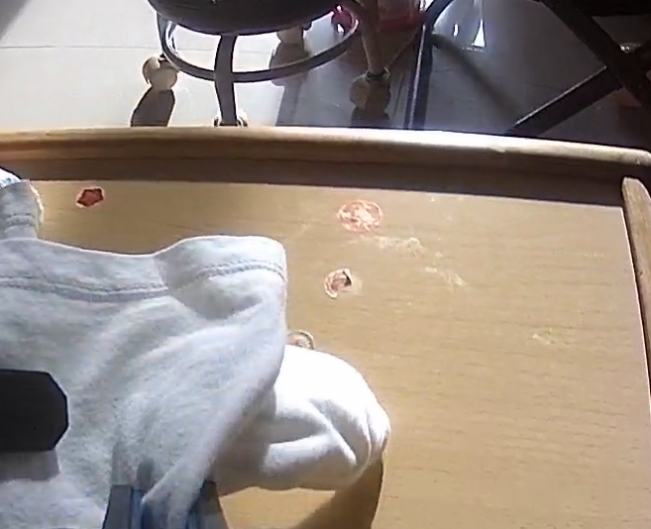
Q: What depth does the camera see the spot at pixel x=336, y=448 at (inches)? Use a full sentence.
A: Measured from the camera, the spot at pixel x=336, y=448 is 6.6 in away.
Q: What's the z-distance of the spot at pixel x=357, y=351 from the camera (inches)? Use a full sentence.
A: The spot at pixel x=357, y=351 is at a depth of 11.5 in.
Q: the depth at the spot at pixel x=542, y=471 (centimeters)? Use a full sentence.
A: Seen from the camera, the spot at pixel x=542, y=471 lies at a depth of 25.6 cm.
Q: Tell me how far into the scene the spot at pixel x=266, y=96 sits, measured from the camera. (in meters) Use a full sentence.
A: In camera coordinates, the spot at pixel x=266, y=96 has a depth of 1.119 m.
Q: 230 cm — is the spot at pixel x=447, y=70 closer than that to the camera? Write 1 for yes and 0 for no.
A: 1
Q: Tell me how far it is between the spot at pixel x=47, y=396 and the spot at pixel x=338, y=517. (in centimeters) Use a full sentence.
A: The distance from the spot at pixel x=47, y=396 to the spot at pixel x=338, y=517 is 14.0 cm.
